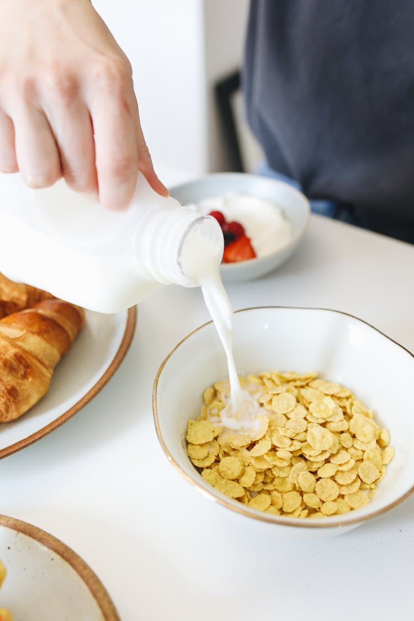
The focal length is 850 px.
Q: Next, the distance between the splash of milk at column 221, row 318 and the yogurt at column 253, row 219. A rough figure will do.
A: 235 mm
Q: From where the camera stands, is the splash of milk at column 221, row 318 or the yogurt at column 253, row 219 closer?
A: the splash of milk
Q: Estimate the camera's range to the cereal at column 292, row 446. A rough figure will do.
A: 539 mm
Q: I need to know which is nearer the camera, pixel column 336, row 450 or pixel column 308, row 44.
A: pixel column 336, row 450
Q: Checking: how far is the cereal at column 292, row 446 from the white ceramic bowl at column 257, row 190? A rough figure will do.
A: 332 mm
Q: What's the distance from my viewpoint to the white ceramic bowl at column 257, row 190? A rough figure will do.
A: 804 mm
